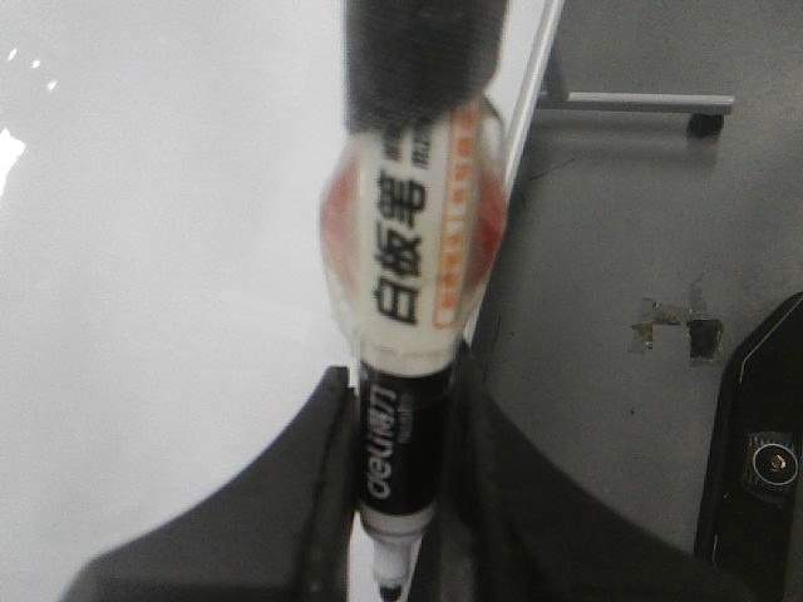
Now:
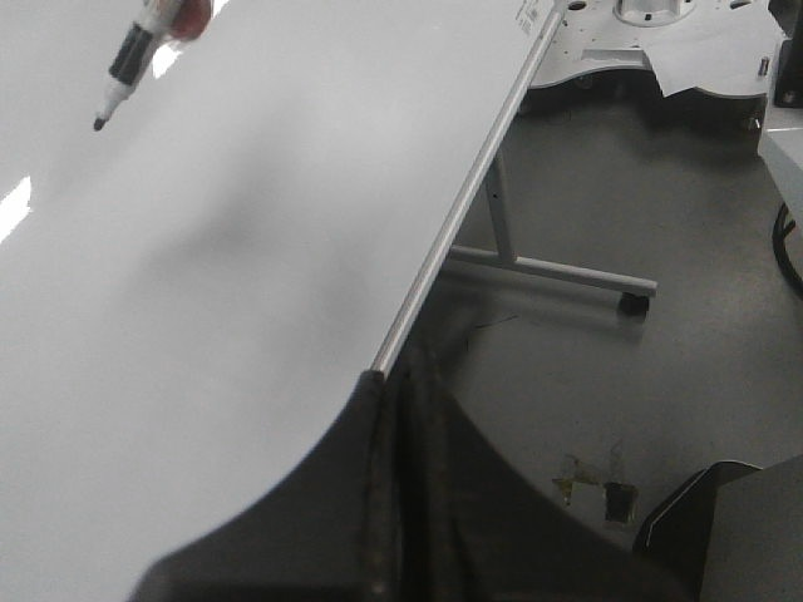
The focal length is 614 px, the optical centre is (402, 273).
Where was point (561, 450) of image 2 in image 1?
[638, 295]
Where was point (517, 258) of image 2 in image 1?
[569, 95]
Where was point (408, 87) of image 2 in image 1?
out of view
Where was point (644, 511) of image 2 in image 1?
[731, 344]
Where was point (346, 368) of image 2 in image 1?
hidden
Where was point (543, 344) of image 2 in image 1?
[607, 185]
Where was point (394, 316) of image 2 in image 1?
hidden
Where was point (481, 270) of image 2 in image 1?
hidden
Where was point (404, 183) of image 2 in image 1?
hidden
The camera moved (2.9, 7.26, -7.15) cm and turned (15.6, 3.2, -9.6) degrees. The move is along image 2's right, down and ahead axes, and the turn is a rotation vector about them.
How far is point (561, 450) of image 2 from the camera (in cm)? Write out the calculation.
Same point in image 1: (638, 295)
Lens distortion: small
With the camera's turn undone = (638, 295) rotated by (-15.6, -3.2, 9.6) degrees = (590, 504)
Disparity in y = 504 - 450 = 54 px
Pixels from centre = 504 - 273 = 231 px
Depth = (focal length · move down - pixels from centre · move ahead) / disparity = (614 · 7.26 - 231 · (-7.15)) / 54 = (4457.64 - (-1651.65)) / 54 = 6109.29 / 54 = 113.1 cm
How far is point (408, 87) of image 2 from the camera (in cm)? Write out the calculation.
Same point in image 1: out of view, so can't triangulate
Depth ≈ 56.3 cm
